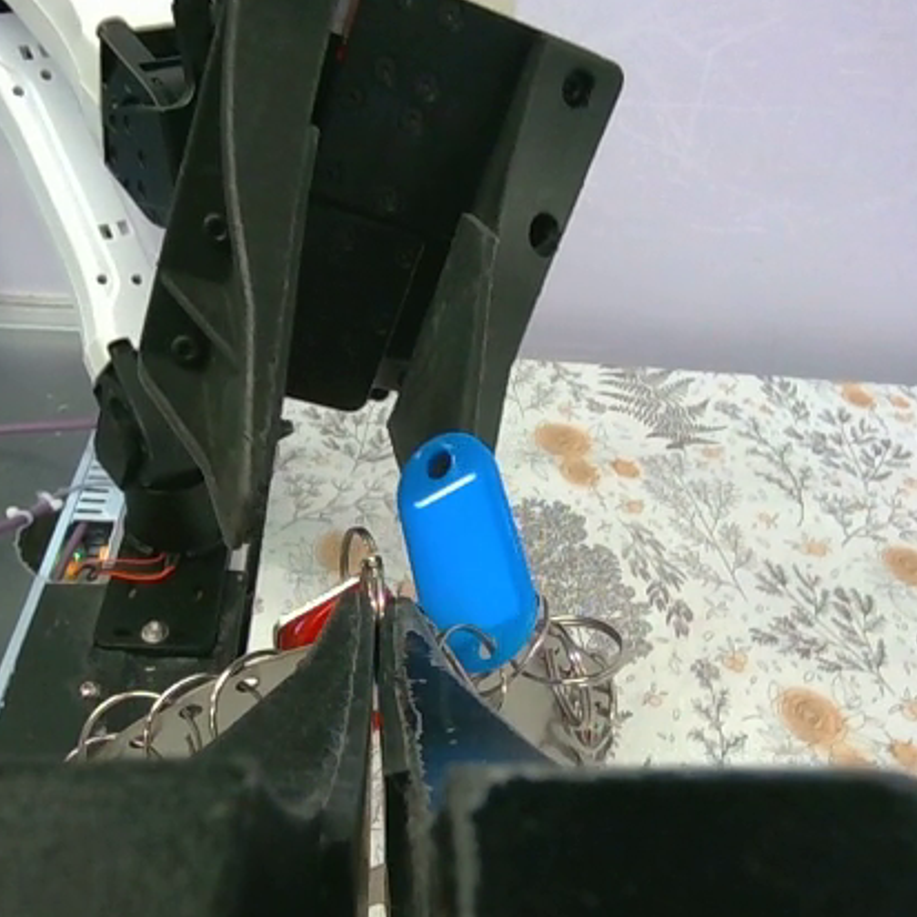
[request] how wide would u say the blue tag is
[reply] About 1.9 centimetres.
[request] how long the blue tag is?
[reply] About 4.3 centimetres.
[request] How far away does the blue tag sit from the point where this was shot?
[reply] About 15.5 centimetres.
